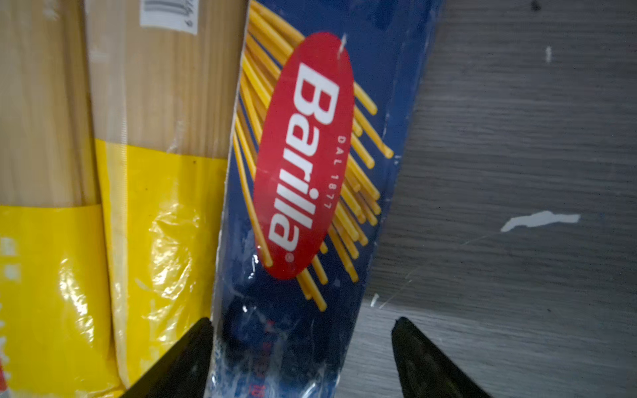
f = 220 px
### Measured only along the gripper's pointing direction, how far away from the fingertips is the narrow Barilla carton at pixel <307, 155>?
about 0.017 metres

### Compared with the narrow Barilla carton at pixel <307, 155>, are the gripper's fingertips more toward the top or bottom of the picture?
bottom

